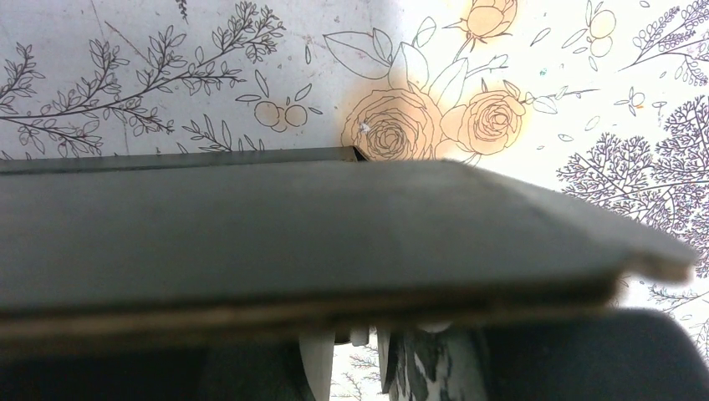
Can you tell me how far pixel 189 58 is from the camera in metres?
0.12

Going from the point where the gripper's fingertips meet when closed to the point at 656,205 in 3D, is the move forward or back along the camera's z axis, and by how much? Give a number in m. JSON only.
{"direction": "forward", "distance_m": 0.022}

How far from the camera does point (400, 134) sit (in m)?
0.14

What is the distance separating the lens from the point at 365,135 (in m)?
0.14

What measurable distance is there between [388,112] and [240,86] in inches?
2.15

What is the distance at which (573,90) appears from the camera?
143 millimetres

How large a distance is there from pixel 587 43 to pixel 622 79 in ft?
0.08

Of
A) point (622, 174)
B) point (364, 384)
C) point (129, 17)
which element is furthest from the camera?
point (364, 384)

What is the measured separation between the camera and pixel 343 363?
19.0cm

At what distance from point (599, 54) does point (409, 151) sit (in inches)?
3.23

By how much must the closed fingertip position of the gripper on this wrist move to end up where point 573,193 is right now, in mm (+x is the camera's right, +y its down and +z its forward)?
(99, -23, 14)

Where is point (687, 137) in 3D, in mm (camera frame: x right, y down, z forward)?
(146, -30, 158)

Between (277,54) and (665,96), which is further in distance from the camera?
(665,96)

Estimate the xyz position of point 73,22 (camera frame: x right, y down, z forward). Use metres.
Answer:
(-0.090, -0.058, 0.114)

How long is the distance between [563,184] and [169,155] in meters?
0.17

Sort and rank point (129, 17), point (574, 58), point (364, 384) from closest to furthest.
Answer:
point (129, 17)
point (574, 58)
point (364, 384)

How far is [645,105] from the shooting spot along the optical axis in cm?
15.0

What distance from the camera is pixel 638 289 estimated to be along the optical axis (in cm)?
19.3

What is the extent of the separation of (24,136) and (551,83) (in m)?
0.20

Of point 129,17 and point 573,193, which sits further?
point 573,193

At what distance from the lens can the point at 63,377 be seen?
0.03 metres

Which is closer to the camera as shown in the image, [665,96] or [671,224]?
[665,96]

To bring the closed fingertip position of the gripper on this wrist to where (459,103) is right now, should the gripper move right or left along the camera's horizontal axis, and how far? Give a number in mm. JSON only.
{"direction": "right", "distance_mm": 40}

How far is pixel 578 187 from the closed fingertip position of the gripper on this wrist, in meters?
0.10

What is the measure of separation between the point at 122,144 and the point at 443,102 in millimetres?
120

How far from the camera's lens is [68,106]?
0.405 feet

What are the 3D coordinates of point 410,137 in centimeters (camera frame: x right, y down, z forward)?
(2.1, -2.7, 14.3)
